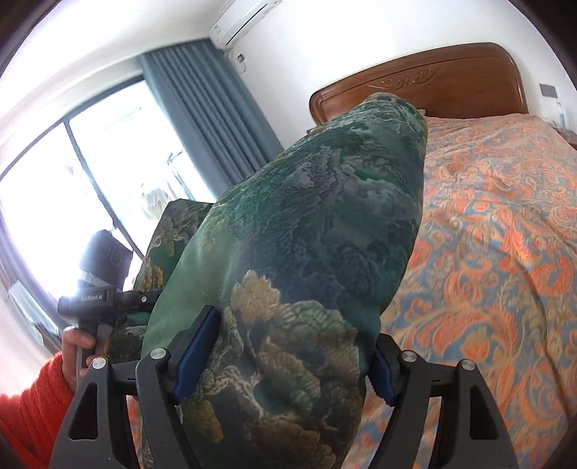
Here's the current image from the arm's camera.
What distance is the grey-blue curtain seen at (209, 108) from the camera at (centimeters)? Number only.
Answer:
173.2
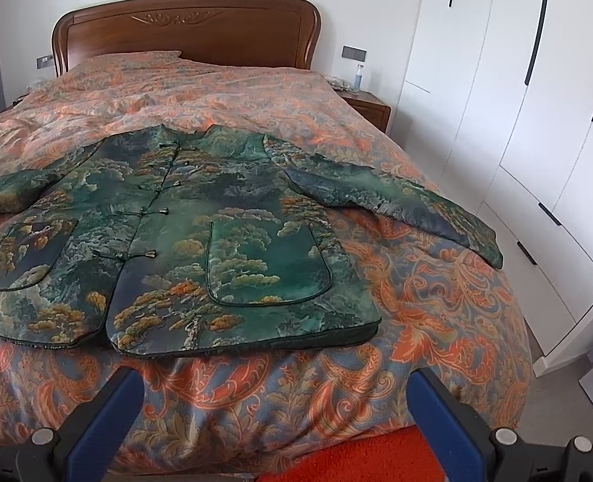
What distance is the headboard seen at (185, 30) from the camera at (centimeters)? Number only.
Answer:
166.7
